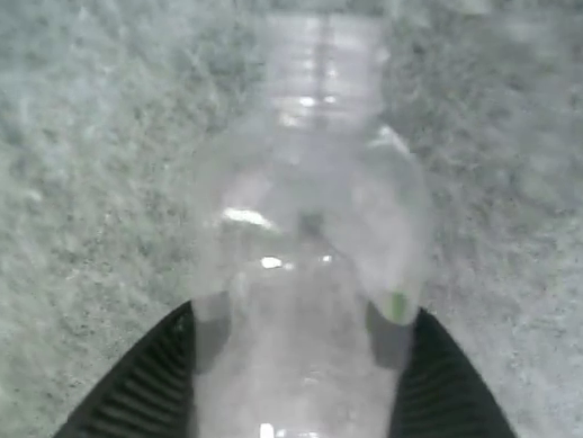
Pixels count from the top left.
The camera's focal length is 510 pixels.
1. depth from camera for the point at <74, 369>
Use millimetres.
172 millimetres
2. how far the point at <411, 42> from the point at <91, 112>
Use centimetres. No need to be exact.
8 centimetres
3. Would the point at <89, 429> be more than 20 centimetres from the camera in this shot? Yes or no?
no
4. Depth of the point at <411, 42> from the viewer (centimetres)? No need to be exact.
12 centimetres
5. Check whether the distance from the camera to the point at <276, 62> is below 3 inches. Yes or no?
no
